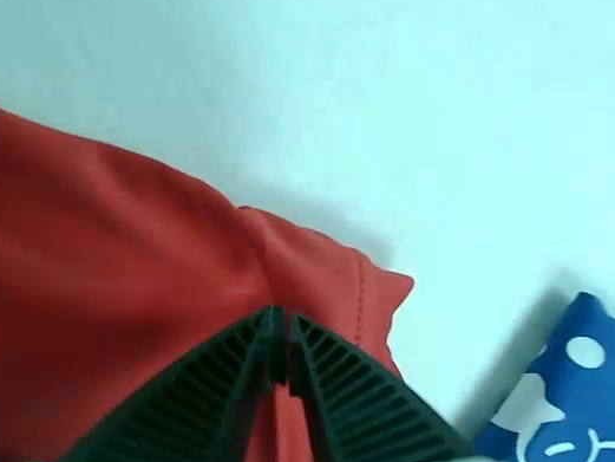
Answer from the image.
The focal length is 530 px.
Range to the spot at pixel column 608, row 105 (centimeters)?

Around 17.7 centimeters.

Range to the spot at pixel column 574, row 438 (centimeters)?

Around 16.9 centimeters.

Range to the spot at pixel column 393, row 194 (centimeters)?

Around 17.6 centimeters.

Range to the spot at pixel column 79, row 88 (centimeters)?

Around 16.4 centimeters.

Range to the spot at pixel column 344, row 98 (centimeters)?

Around 17.1 centimeters.

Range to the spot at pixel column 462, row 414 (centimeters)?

Around 18.8 centimeters.

